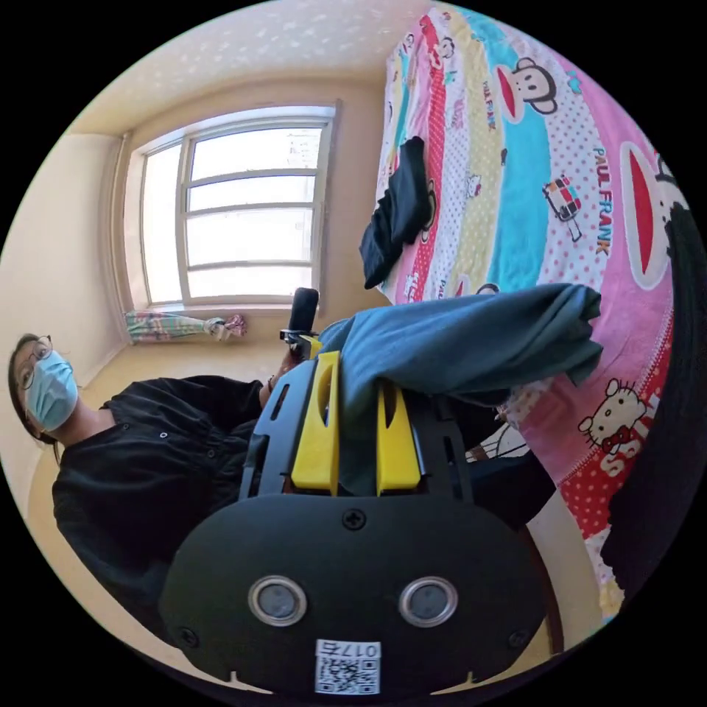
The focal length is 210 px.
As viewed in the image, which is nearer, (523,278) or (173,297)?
(523,278)

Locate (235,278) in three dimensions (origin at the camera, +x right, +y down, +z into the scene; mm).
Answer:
(-1317, -920, 1947)

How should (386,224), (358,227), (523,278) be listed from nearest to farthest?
(523,278), (386,224), (358,227)

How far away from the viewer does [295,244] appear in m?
1.870

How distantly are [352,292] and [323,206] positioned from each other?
850 millimetres

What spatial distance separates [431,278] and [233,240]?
7.080 feet

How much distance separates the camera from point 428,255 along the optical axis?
0.592 metres

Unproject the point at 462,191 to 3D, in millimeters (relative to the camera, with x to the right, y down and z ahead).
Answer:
(278, -437, 381)

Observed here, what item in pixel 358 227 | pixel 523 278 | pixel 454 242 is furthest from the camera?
pixel 358 227

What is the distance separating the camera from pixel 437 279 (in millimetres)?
552

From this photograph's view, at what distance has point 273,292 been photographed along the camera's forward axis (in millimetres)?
2104

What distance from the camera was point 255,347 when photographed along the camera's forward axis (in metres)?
2.028

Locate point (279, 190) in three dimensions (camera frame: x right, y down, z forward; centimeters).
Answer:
(-73.3, -166.1, 152.1)

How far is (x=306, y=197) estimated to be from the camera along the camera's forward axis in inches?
62.80

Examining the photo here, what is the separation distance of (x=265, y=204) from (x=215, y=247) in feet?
2.375

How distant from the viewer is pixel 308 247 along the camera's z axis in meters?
1.900

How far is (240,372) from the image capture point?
1.722 metres

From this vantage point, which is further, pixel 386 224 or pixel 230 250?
pixel 230 250

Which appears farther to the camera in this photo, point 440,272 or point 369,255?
point 369,255

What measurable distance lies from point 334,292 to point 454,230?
1.618m

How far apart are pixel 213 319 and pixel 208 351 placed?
0.341 meters

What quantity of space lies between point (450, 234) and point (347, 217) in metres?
1.433

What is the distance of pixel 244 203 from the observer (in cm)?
153.2
